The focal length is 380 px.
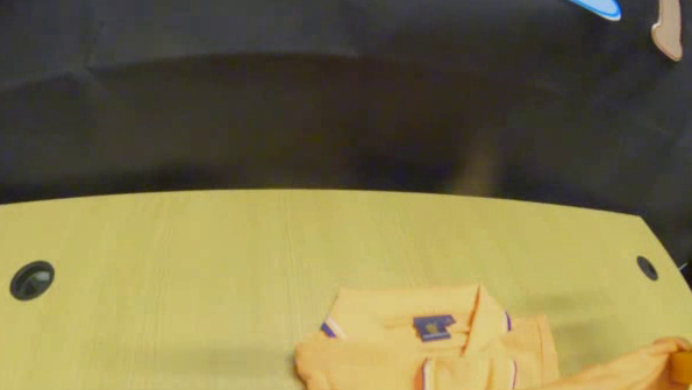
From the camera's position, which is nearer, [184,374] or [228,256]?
[184,374]

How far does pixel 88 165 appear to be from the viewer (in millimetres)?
409

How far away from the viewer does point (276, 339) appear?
0.347 metres

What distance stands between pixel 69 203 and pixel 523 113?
0.665 metres

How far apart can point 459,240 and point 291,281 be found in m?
0.259

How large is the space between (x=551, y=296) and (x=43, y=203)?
774 millimetres

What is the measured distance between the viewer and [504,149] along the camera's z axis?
1.614ft

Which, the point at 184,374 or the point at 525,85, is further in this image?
the point at 525,85

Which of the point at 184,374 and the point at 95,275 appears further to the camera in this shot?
the point at 95,275

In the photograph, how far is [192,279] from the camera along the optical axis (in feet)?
1.290

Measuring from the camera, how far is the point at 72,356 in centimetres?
27.0

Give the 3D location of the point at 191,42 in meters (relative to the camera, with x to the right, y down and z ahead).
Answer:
(-0.154, -0.201, 0.357)

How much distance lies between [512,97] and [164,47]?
41.3cm

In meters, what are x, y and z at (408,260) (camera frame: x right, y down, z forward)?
(0.084, 0.093, 0.477)

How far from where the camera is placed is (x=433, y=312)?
0.380 meters

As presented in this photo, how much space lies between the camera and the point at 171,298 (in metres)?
0.366

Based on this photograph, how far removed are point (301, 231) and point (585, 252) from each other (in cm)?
49.9

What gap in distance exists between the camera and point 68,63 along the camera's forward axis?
327mm

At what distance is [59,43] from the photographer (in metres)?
0.309

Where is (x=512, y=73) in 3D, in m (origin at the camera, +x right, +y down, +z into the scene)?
(0.215, -0.183, 0.419)

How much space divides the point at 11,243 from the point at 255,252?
1.208 ft

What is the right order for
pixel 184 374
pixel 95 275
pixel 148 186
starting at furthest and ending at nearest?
pixel 148 186 → pixel 95 275 → pixel 184 374

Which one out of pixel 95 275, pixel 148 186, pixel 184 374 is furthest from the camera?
pixel 148 186
